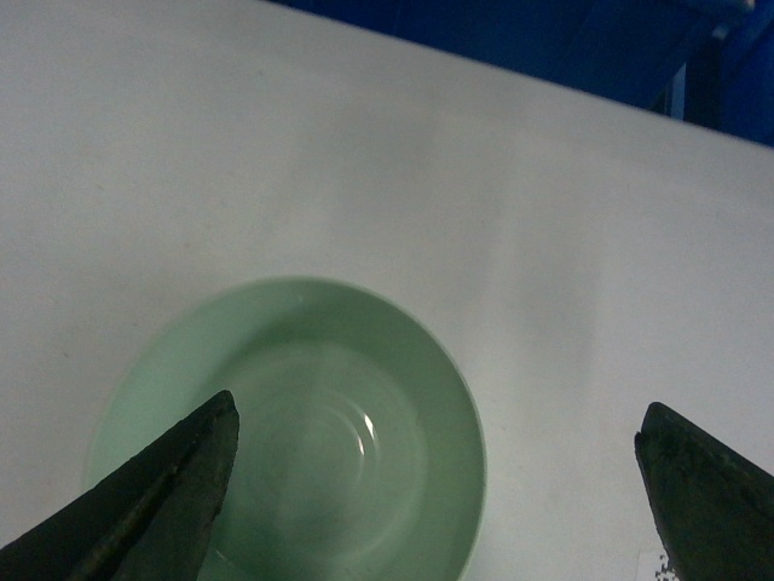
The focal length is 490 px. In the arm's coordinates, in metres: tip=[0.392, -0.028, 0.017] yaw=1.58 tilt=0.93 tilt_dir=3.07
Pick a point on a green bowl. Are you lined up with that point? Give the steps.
Green bowl: pixel (315, 436)
Where the gripper would land, going straight down: (393, 453)
Error right in the picture ≈ -0.030 m
Error up in the picture ≈ 0.006 m
Picture right, in the arm's axes = (cos(yaw), sin(yaw)) = (cos(1.58), sin(1.58)) = (-0.009, 1.000)
Picture up, in the arm's axes = (-sin(yaw), cos(yaw)) = (-1.000, -0.009)
Move = error right · picture right + error up · picture up = -0.030 · (-0.009, 1.000) + 0.006 · (-1.000, -0.009) = (-0.006, -0.030) m
Target = tip + move = (0.392, -0.028) + (-0.006, -0.030) = (0.386, -0.058) m
Distance to move = √((-0.006)² + (-0.030)²) = 0.031 m
Lined up (within 0.02 m)? 0.031 ≥ 0.02, so no
